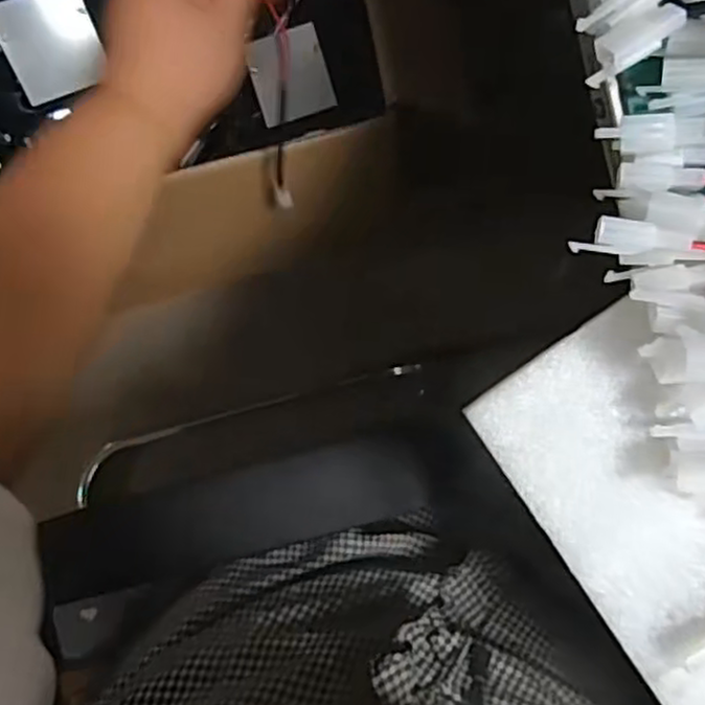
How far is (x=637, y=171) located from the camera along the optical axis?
0.26 meters

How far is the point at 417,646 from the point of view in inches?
13.68

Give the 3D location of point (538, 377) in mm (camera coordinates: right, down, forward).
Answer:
(67, 8, 266)

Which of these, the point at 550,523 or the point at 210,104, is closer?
the point at 550,523

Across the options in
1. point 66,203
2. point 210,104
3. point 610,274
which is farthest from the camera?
point 210,104

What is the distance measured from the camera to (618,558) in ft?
0.89

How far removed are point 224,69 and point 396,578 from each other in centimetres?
28.4

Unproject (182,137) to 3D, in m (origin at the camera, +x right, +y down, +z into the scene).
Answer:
(-0.088, -0.112, 0.371)

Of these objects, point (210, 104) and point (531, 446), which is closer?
point (531, 446)

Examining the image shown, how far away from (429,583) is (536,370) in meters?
0.18

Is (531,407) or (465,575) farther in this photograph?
(465,575)

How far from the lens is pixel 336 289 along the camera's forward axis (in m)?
1.07

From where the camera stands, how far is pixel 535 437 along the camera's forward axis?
268 millimetres

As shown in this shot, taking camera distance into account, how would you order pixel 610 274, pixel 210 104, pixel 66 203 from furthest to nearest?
pixel 210 104 > pixel 66 203 > pixel 610 274

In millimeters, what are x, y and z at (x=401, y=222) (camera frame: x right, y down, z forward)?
(68, -183, 1002)

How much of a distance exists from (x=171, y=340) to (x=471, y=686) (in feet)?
2.53

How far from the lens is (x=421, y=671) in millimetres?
338

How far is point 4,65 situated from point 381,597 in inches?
16.84

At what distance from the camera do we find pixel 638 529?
0.27 meters

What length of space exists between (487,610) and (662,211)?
9.80 inches

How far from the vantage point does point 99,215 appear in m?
0.35

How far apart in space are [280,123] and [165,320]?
47.0cm

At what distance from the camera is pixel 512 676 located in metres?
0.35
